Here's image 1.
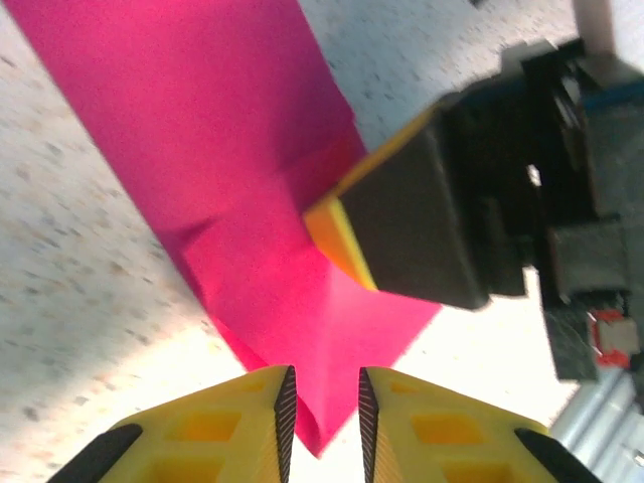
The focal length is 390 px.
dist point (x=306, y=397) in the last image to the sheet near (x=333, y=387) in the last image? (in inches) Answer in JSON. {"value_in": 0.5}
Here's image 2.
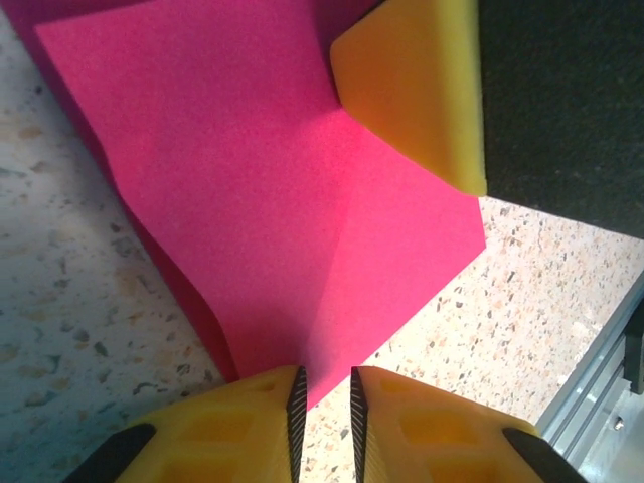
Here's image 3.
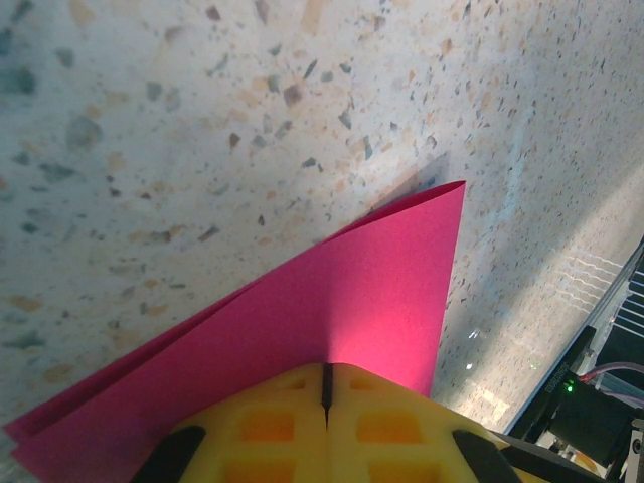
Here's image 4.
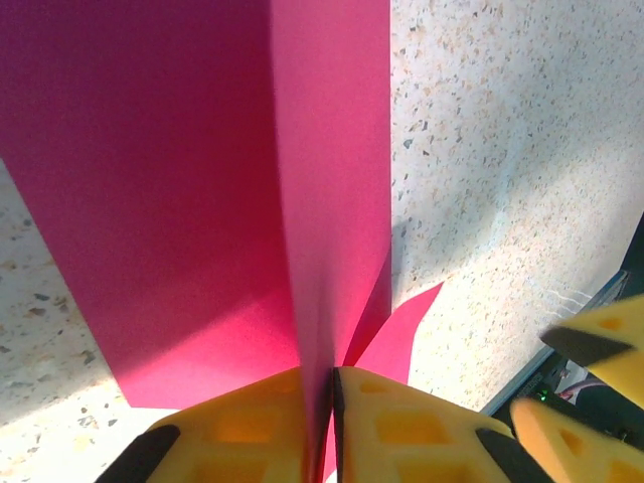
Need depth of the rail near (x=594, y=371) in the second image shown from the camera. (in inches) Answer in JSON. {"value_in": 9.6}
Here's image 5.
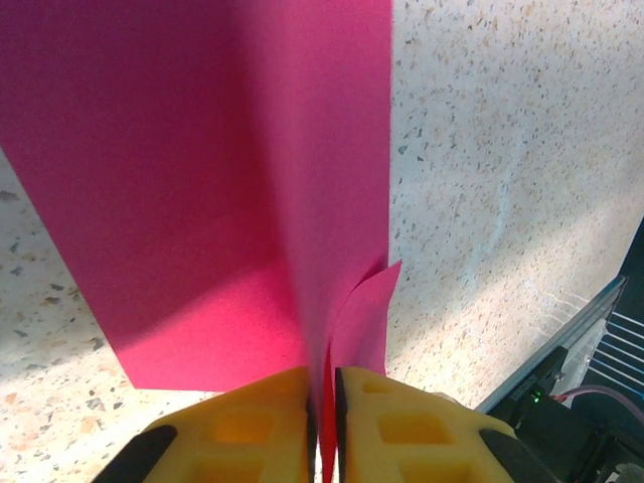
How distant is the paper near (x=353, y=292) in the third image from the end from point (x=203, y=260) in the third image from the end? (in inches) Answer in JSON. {"value_in": 1.5}
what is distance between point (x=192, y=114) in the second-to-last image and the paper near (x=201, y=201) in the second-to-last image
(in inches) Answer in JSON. {"value_in": 0.8}
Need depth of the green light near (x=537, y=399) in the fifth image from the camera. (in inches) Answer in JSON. {"value_in": 14.9}
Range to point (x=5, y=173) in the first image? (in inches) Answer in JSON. {"value_in": 4.4}
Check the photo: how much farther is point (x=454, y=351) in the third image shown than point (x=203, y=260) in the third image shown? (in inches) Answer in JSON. {"value_in": 3.9}
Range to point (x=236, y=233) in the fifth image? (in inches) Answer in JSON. {"value_in": 4.1}
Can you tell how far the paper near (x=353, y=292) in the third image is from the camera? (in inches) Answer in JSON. {"value_in": 3.5}
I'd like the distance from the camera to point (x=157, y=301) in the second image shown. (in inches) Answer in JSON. {"value_in": 2.8}
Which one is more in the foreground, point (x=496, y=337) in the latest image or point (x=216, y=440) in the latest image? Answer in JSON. {"value": "point (x=216, y=440) in the latest image"}
